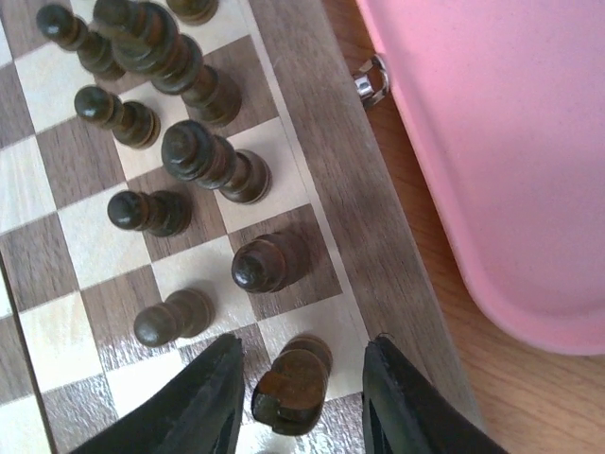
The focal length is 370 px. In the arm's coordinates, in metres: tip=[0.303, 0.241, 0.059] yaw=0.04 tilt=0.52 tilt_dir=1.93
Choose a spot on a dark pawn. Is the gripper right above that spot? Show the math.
Dark pawn: at (161, 213)
Going straight down, the gripper lands at: (307, 357)
Offset right in the image: about -0.048 m
Offset up in the image: about 0.038 m
Image right, in the arm's axes = (cos(yaw), sin(yaw)) = (cos(0.04), sin(0.04)) = (0.999, 0.040)
Image up, in the arm's axes = (-sin(yaw), cos(yaw)) = (-0.040, 0.999)
Move = offset right * image right + offset up * image up = -0.048 * (0.999, 0.040) + 0.038 * (-0.040, 0.999) = (-0.049, 0.036) m
New position = tip + move = (0.303, 0.241) + (-0.049, 0.036) = (0.254, 0.277) m
Distance to move = sqrt((-0.049)^2 + 0.036^2) = 0.061 m
Lined up (within 0.02 m)? 0.061 >= 0.02, so no
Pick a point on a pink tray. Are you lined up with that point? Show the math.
Pink tray: at (498, 80)
Going straight down, the gripper lands at: (307, 357)
Offset right in the image: about 0.060 m
Offset up in the image: about 0.088 m
Image right, in the arm's axes = (cos(yaw), sin(yaw)) = (cos(0.04), sin(0.04)) = (0.999, 0.040)
Image up, in the arm's axes = (-sin(yaw), cos(yaw)) = (-0.040, 0.999)
Move = offset right * image right + offset up * image up = 0.060 * (0.999, 0.040) + 0.088 * (-0.040, 0.999) = (0.056, 0.090) m
New position = tip + move = (0.303, 0.241) + (0.056, 0.090) = (0.359, 0.331) m
Distance to move = sqrt(0.056^2 + 0.090^2) = 0.106 m
Lined up (within 0.02 m)? 0.106 >= 0.02, so no
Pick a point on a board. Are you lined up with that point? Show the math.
Board: at (80, 276)
Going straight down, the gripper lands at: (307, 357)
Offset right in the image: about -0.087 m
Offset up in the image: about 0.016 m
Image right, in the arm's axes = (cos(yaw), sin(yaw)) = (cos(0.04), sin(0.04)) = (0.999, 0.040)
Image up, in the arm's axes = (-sin(yaw), cos(yaw)) = (-0.040, 0.999)
Move = offset right * image right + offset up * image up = -0.087 * (0.999, 0.040) + 0.016 * (-0.040, 0.999) = (-0.088, 0.013) m
New position = tip + move = (0.303, 0.241) + (-0.088, 0.013) = (0.215, 0.254) m
Distance to move = sqrt((-0.088)^2 + 0.013^2) = 0.089 m
Lined up (within 0.02 m)? 0.089 >= 0.02, so no
